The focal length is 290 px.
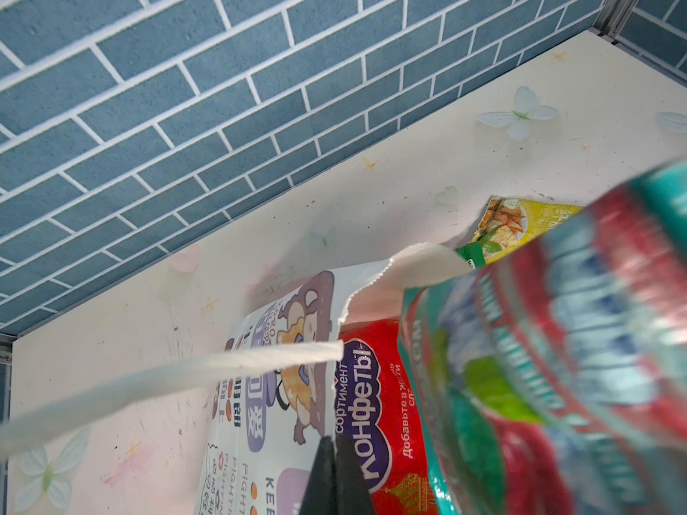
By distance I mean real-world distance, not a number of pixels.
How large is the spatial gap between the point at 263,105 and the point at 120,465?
481 millimetres

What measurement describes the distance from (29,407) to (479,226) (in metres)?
0.704

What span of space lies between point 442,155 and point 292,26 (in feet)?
0.903

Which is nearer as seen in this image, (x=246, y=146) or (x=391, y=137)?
(x=246, y=146)

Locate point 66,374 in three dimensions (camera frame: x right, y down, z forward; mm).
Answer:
(-425, 166, 413)

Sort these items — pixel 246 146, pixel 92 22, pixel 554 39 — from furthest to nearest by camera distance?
pixel 554 39
pixel 246 146
pixel 92 22

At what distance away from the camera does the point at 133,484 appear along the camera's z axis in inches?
13.11

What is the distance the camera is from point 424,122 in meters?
0.525

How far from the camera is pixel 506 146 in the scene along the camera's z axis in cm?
47.8

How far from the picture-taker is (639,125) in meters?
0.461

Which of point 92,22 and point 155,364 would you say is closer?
point 92,22

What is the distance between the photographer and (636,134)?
0.455 m

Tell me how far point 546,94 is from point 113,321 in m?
0.786

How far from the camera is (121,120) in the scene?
0.337m

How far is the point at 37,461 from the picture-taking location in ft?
1.183

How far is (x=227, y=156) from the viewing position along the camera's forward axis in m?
0.433

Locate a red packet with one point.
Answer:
(381,402)

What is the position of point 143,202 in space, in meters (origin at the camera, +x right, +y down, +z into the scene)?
(-0.295, -0.075, 0.421)
